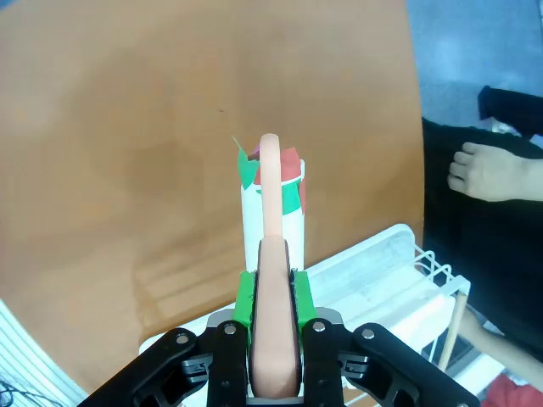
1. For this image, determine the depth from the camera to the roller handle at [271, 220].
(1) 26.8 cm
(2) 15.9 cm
2
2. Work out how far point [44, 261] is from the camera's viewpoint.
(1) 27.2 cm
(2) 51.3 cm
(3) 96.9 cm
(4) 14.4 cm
1
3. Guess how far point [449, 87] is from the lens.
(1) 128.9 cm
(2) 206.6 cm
1
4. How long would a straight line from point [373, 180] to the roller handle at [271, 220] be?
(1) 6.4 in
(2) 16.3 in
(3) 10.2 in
3
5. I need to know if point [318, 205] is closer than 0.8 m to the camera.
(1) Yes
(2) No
1
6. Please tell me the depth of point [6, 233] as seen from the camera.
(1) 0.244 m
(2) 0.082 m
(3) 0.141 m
1
